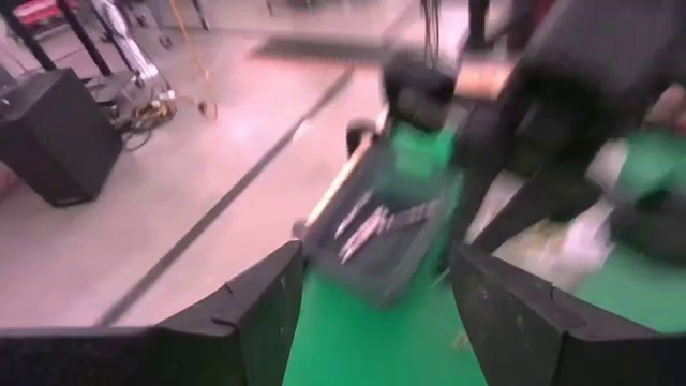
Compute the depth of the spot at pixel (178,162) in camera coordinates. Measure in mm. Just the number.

2164

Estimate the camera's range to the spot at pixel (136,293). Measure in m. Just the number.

1.490

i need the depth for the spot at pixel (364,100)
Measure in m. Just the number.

2.352

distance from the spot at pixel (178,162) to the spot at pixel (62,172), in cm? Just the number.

57.6

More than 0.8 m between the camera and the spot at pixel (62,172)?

Yes

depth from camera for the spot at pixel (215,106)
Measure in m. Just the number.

2.607

